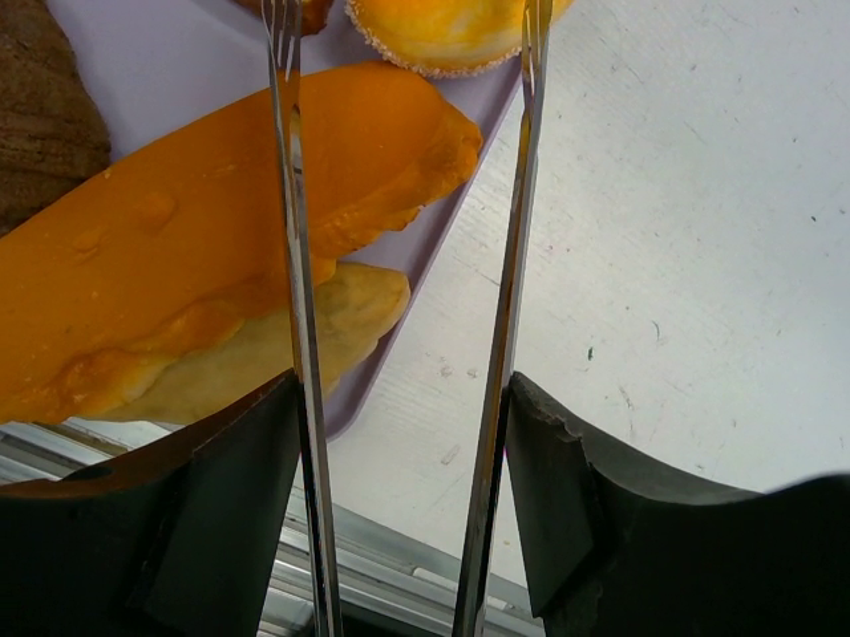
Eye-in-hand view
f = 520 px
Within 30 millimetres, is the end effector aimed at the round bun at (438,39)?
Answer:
no
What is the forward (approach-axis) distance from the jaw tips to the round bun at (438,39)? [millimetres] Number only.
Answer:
126
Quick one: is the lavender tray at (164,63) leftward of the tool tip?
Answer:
yes
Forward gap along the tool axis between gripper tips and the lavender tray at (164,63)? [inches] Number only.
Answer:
6
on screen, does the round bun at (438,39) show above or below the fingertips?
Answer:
above
